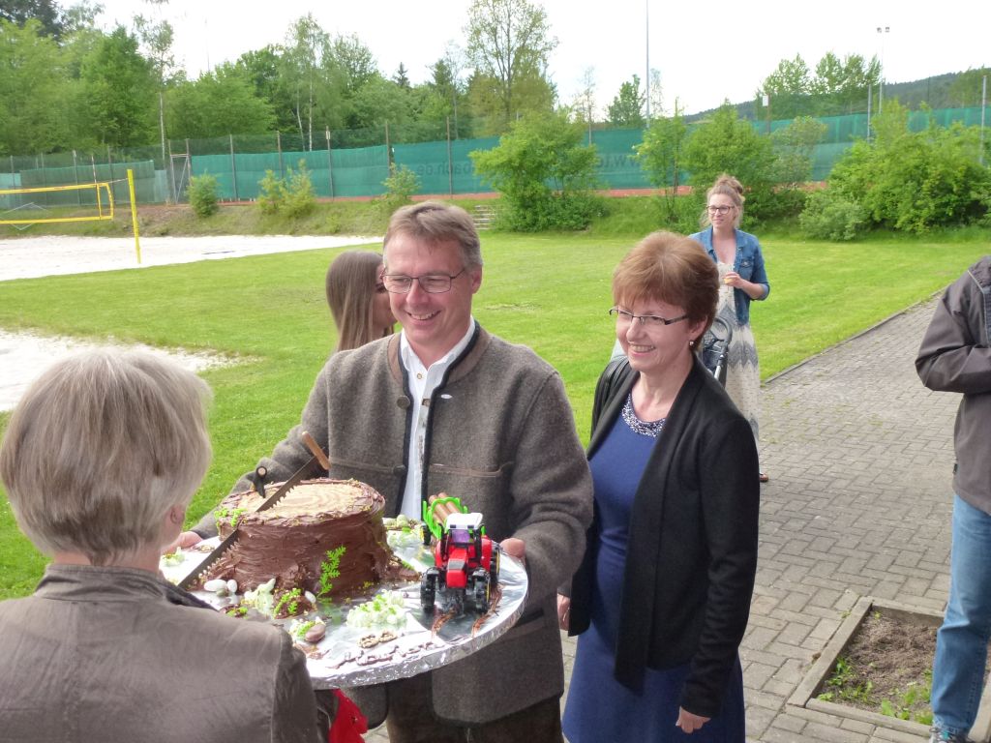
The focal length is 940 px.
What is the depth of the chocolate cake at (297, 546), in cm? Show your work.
Edge pixels: (210, 564), (383, 578)
True span ~ 23.8 cm
Span in the image = sqrt((383 - 210)**2 + (578 - 564)**2) = 174 px
Depth = focal length * true span / span in the image = 940 * 23.8 / 174 = 128.6 cm
